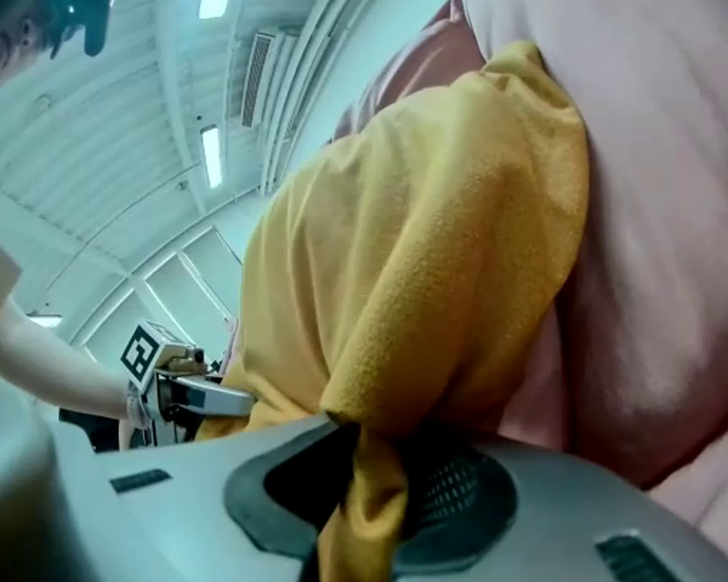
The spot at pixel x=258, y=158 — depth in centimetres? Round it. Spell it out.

three hundred thirty centimetres

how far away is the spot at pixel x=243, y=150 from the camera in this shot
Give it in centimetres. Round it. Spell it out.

two hundred eighty-seven centimetres

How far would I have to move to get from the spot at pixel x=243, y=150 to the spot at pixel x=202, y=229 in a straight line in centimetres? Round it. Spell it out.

one hundred sixty-nine centimetres

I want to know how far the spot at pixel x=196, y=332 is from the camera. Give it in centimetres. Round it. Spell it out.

three hundred forty-one centimetres

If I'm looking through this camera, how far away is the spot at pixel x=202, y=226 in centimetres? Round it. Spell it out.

three hundred fifty-seven centimetres

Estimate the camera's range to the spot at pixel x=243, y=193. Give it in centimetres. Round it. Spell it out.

three hundred ninety-three centimetres

